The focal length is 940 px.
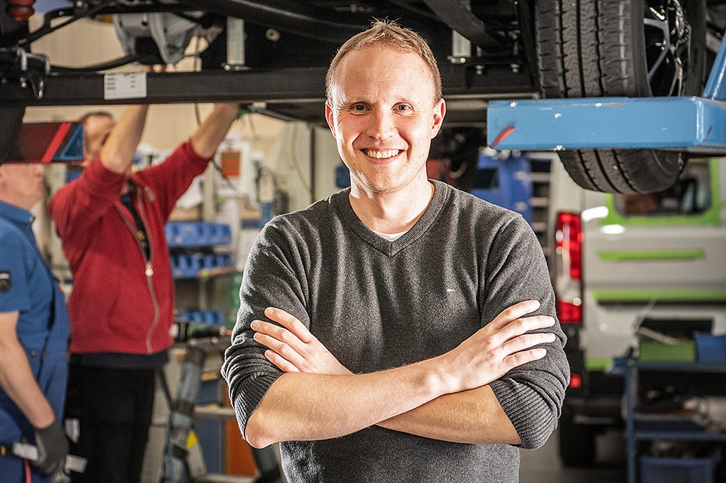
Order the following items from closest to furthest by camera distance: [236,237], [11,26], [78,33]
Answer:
[11,26] < [236,237] < [78,33]

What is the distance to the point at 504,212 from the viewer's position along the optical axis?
6.43 ft

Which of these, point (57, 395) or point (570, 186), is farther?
point (570, 186)

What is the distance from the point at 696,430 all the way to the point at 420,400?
3.26m

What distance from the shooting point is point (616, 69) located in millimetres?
2045

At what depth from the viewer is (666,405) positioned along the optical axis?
4832 mm

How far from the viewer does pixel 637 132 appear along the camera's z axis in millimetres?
1947

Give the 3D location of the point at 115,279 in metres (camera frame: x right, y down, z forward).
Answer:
(-0.99, 0.15, 3.75)

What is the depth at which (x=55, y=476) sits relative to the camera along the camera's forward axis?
12.1 feet

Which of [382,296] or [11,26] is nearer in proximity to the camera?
[382,296]

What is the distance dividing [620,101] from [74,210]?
245cm

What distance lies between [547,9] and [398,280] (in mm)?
712

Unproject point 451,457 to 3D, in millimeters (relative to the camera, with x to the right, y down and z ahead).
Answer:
(173, 421, 1828)

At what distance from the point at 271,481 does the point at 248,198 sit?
266cm

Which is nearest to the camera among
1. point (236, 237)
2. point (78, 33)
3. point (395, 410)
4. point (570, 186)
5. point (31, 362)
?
point (395, 410)

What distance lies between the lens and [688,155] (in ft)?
9.12

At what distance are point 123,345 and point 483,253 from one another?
2.21 metres

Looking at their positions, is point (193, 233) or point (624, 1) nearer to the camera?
point (624, 1)

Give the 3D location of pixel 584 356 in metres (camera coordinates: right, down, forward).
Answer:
(1.30, 0.68, 5.49)

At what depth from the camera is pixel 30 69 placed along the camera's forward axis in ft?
8.92

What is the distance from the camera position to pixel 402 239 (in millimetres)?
1930

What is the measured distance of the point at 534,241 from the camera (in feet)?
6.36

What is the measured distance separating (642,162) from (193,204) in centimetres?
437
